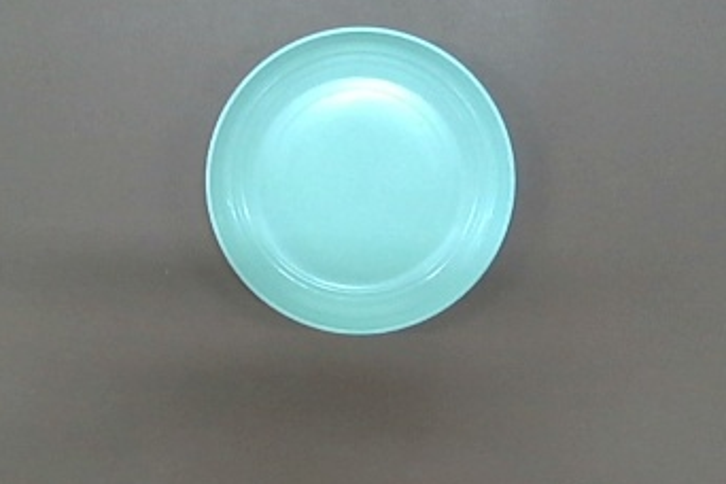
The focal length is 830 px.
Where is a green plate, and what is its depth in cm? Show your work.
Position in the image: (359, 158)
Endpoints: (206, 181), (514, 181)
Size in pixels = 514 - 206 = 308 px
Actual size: about 19.7 cm
Distance = focal length * actual size / size in pixels = 830 * 19.7 / 308 = 53.1 cm
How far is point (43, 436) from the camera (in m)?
0.580
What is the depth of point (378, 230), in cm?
55.0
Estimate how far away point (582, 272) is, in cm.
56.0
